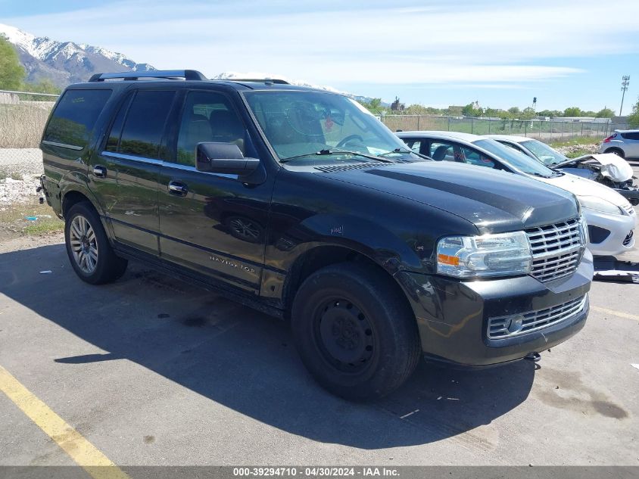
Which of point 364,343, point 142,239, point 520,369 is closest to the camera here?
point 364,343

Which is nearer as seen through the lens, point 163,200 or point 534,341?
point 534,341

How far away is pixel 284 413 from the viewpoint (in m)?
3.58

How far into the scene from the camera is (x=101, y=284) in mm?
5951

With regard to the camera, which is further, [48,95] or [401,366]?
[48,95]

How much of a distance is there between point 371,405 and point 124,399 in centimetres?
160

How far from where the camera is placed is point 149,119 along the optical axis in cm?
500

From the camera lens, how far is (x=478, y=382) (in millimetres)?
4070

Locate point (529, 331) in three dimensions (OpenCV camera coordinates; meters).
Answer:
(1.23, 0.54, 3.36)

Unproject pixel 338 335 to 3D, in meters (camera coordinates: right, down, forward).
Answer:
(0.12, 0.62, 3.70)

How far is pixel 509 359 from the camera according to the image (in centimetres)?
335

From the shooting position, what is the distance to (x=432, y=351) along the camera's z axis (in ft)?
10.9

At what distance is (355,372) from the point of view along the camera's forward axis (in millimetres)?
3654

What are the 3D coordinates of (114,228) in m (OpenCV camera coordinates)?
(-1.94, -0.10, 5.43)

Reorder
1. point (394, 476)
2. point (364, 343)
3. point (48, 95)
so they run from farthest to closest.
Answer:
point (48, 95), point (364, 343), point (394, 476)

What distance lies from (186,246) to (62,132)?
2.41 metres

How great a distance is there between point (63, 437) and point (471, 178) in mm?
3063

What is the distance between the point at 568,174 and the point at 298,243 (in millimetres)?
5798

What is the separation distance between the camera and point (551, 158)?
1075 cm

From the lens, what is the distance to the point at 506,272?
327 cm

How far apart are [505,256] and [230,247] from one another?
1.98 meters

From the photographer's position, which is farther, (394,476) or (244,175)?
(244,175)

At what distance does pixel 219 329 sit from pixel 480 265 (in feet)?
8.30
